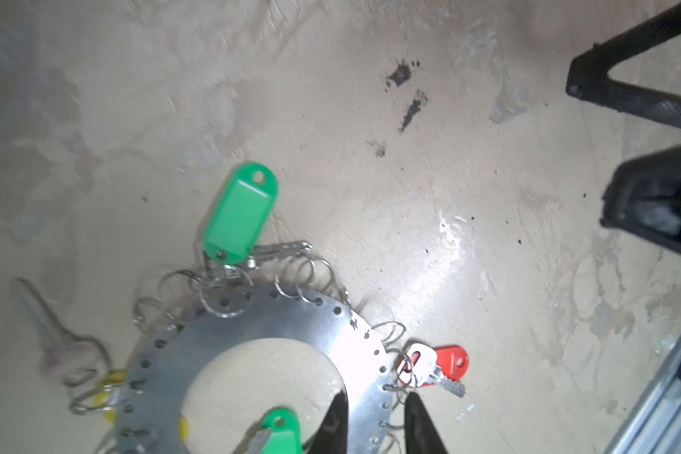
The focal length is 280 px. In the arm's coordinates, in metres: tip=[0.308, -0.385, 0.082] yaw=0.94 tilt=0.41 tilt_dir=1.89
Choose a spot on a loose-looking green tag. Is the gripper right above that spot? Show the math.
Loose-looking green tag: at (242, 213)
Spot straight below the gripper: (343, 324)
Gap right in the picture ≈ -0.049 m
Gap up in the picture ≈ 0.058 m
Picture right, in the arm's axes = (cos(yaw), sin(yaw)) = (cos(0.94), sin(0.94)) = (0.590, 0.808)
Picture up, in the arm's axes = (-sin(yaw), cos(yaw)) = (-0.808, 0.590)
Move = gap right × picture right + gap up × picture up = -0.049 × (0.590, 0.808) + 0.058 × (-0.808, 0.590) = (-0.076, -0.005) m
Target = tip + move = (0.308, -0.385) + (-0.076, -0.005) = (0.232, -0.390) m
Distance to move = √((-0.076)² + (-0.005)²) = 0.076 m
Lined up (within 0.02 m)? 0.076 ≥ 0.02, so no
